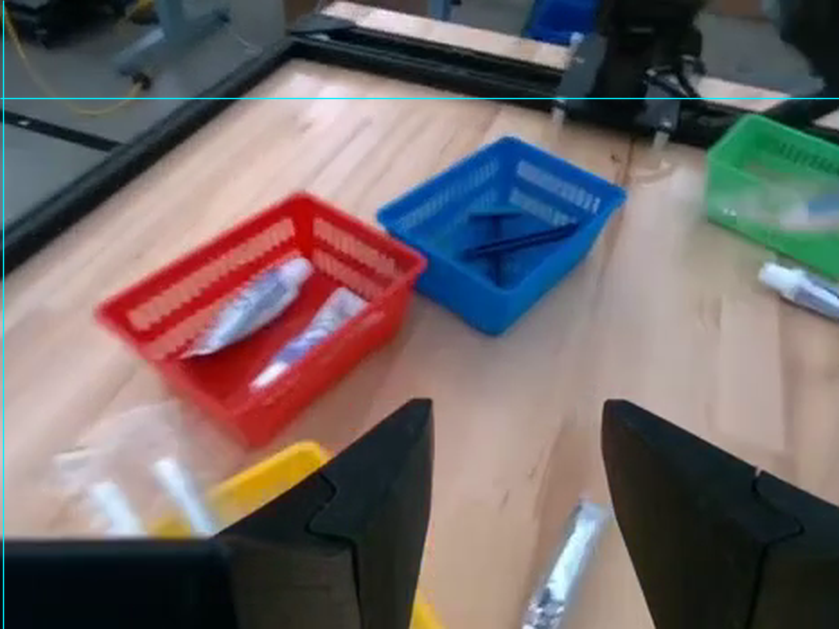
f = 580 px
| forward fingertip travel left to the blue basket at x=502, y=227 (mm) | 357 |
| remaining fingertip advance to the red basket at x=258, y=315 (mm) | 239 |
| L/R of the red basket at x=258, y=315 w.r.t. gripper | left |
